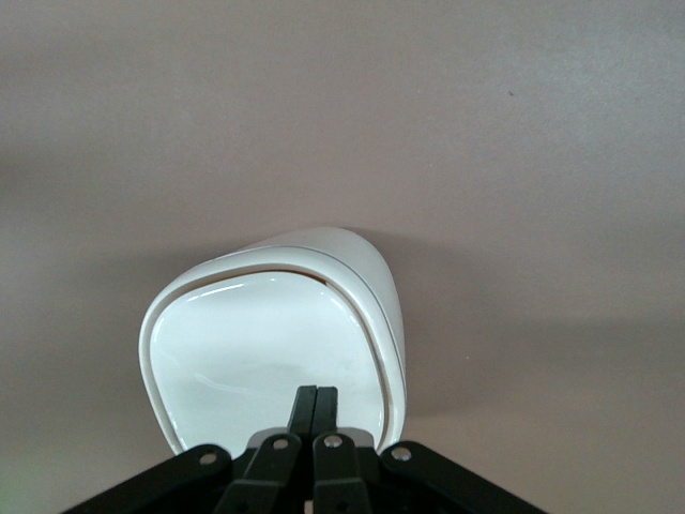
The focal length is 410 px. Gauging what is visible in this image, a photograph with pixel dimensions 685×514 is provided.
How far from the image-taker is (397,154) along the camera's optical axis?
0.292 metres

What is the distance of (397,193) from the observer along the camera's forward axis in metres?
0.297

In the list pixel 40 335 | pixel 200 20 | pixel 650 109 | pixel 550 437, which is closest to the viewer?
pixel 650 109

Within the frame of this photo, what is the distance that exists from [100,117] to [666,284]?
435mm

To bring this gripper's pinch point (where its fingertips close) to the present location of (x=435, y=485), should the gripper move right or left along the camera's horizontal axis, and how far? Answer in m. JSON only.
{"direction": "right", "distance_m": 0.029}

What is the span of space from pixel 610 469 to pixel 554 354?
10.5cm

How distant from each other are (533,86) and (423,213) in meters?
0.110

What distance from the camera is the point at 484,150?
28.3 cm

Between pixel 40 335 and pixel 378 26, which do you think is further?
pixel 40 335

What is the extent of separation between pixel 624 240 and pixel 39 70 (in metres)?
0.453

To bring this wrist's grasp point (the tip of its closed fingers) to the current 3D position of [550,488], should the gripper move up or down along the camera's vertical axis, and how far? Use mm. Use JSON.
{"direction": "down", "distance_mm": 132}

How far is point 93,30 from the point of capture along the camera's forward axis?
30.6 cm

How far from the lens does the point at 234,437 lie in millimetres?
202

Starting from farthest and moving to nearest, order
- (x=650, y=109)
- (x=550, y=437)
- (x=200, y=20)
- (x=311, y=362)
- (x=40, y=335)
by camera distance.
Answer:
(x=40, y=335)
(x=550, y=437)
(x=200, y=20)
(x=650, y=109)
(x=311, y=362)

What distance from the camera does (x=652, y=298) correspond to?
0.286m

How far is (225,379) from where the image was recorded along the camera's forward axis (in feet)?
0.637

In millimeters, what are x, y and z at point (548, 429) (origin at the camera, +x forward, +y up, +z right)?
(317, -133, 156)

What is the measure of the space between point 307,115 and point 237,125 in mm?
54

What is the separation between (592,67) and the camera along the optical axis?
0.865 feet

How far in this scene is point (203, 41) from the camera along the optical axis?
29.6 cm

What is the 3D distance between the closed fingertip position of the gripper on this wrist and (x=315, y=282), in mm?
48

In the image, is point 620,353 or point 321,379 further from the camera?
point 620,353

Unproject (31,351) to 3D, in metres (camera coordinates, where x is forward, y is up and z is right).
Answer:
(0.373, -0.086, -0.289)

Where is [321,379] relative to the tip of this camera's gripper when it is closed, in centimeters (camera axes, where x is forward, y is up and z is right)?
(3.2, -0.2, -0.2)

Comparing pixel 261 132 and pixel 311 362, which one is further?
pixel 261 132

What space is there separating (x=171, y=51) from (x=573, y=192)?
0.996 ft

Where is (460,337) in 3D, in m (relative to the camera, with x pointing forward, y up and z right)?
(0.312, -0.061, 0.086)
